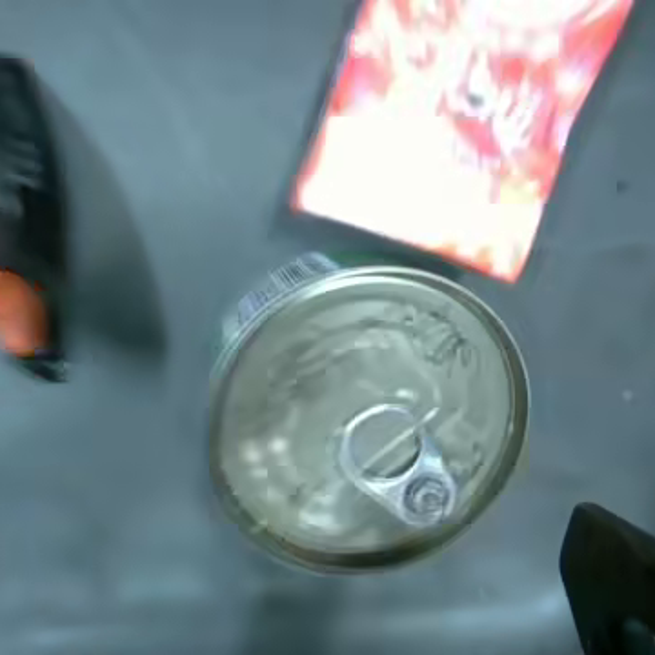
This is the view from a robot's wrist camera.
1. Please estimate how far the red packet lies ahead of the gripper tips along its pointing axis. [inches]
2.2 in
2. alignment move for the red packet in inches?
1.6 in to the right, 2.3 in up
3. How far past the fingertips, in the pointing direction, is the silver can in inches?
1.7 in
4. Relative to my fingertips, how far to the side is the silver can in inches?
0.9 in to the right
